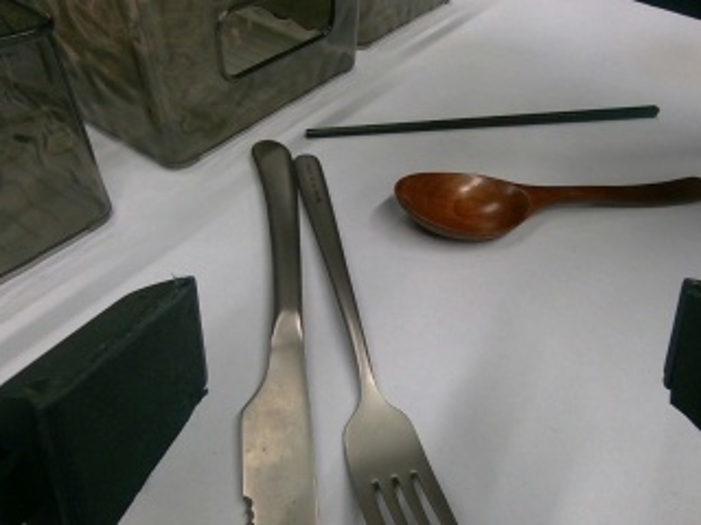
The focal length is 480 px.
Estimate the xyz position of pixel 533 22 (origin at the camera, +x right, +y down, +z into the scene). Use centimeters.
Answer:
(15.6, -20.5, 39.1)

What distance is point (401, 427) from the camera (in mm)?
152

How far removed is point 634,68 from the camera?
0.351m

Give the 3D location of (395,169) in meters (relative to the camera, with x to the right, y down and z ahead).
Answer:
(0.023, -0.048, 0.243)

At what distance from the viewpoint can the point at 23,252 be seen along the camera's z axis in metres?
0.182

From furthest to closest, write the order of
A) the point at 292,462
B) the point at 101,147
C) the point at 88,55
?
the point at 101,147, the point at 88,55, the point at 292,462

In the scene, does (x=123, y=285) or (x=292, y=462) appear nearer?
(x=292, y=462)

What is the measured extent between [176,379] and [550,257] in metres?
0.178

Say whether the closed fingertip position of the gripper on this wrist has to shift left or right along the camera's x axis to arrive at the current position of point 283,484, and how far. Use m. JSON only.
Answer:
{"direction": "left", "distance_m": 0.039}

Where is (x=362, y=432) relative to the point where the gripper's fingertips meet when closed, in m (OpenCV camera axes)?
(-0.016, 0.046, 0.038)

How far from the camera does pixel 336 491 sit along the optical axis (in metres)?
0.140

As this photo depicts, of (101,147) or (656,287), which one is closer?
(656,287)

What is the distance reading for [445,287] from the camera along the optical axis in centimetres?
19.3

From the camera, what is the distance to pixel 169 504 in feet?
0.444

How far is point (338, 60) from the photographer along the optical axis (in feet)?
0.950

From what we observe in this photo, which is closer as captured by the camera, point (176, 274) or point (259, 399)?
point (259, 399)

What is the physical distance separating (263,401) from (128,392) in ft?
0.300

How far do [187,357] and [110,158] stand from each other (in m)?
0.182

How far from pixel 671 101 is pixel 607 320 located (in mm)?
229

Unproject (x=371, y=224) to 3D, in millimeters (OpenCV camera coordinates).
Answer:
(10, -17, 215)

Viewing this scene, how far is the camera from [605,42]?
0.379 m

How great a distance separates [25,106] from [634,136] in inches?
12.22

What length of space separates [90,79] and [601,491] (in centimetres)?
25.9

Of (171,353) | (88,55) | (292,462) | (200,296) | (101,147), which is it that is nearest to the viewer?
(171,353)

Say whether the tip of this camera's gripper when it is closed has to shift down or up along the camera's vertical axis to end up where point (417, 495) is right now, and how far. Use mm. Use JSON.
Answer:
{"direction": "down", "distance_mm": 61}

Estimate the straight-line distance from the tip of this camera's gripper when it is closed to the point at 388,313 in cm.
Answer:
7.2

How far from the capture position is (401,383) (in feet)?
0.538
